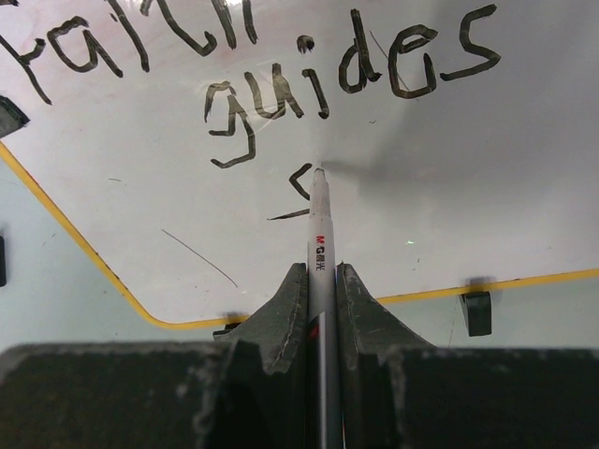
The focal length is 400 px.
Compute the depth of the point at column 450, row 147 in camera coordinates. Report lengths in centimetres. No need to be exact.
17 cm
How big is the depth gap between the point at column 562, row 239 and the point at column 572, row 163? Report lengths in centimetres. No need to be exact.
3 cm
What depth would a depth sensor at the camera report for the point at column 528, row 168? Report lengths in centimetres. No need to be exact.
17 cm
Does the point at column 208, row 142 fall at a range of less than 40 cm from the camera?
Yep
Is the point at column 559, row 145 nearer than 10 cm to the camera or not?
Nope
is the camera less than 31 cm away from the point at column 108, row 78
Yep
How far apart, point to point, are the point at column 559, row 145 and the point at column 108, row 78? Report lengths in centimetres. No need to be exact.
18 cm
